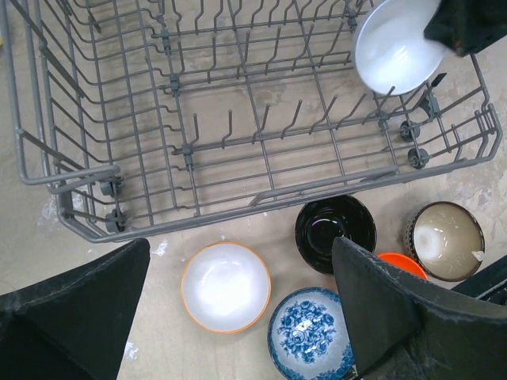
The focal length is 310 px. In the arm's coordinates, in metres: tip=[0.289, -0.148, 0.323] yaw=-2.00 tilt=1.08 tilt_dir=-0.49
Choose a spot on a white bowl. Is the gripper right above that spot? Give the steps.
White bowl: at (226, 283)
Going straight down, the gripper lands at: (227, 261)
Error right in the image ~ -0.001 m
Error up in the image ~ -0.029 m
Image right, in the arm's axes = (cos(yaw), sin(yaw)) = (cos(-2.00), sin(-2.00)) = (-0.416, -0.909)
Image up, in the arm's axes = (-sin(yaw), cos(yaw)) = (0.909, -0.416)
Move = error right * image right + error up * image up = -0.001 * (-0.416, -0.909) + (-0.029) * (0.909, -0.416) = (-0.026, 0.013) m
Goal = tip + move = (0.289, -0.148) + (-0.026, 0.013) = (0.263, -0.135) m
Length of the move = sqrt((-0.026)**2 + 0.013**2) = 0.029 m
Lined up (within 0.02 m)? 0.029 >= 0.02, so no
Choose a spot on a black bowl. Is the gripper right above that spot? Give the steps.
Black bowl: at (326, 219)
Going straight down, the gripper lands at: (227, 261)
Error right in the image ~ 0.145 m
Error up in the image ~ 0.061 m
Image right, in the arm's axes = (cos(yaw), sin(yaw)) = (cos(-2.00), sin(-2.00)) = (-0.416, -0.909)
Image up, in the arm's axes = (-sin(yaw), cos(yaw)) = (0.909, -0.416)
Move = error right * image right + error up * image up = 0.145 * (-0.416, -0.909) + 0.061 * (0.909, -0.416) = (-0.005, -0.157) m
Goal = tip + move = (0.289, -0.148) + (-0.005, -0.157) = (0.284, -0.305) m
Length of the move = sqrt((-0.005)**2 + (-0.157)**2) = 0.157 m
Lined up (within 0.02 m)? 0.157 >= 0.02, so no
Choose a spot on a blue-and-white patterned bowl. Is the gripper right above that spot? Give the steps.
Blue-and-white patterned bowl: at (309, 343)
Going straight down, the gripper lands at: (227, 261)
Error right in the image ~ 0.116 m
Error up in the image ~ -0.111 m
Image right, in the arm's axes = (cos(yaw), sin(yaw)) = (cos(-2.00), sin(-2.00)) = (-0.416, -0.909)
Image up, in the arm's axes = (-sin(yaw), cos(yaw)) = (0.909, -0.416)
Move = error right * image right + error up * image up = 0.116 * (-0.416, -0.909) + (-0.111) * (0.909, -0.416) = (-0.149, -0.059) m
Goal = tip + move = (0.289, -0.148) + (-0.149, -0.059) = (0.140, -0.207) m
Length of the move = sqrt((-0.149)**2 + (-0.059)**2) = 0.160 m
Lined up (within 0.02 m)? 0.160 >= 0.02, so no
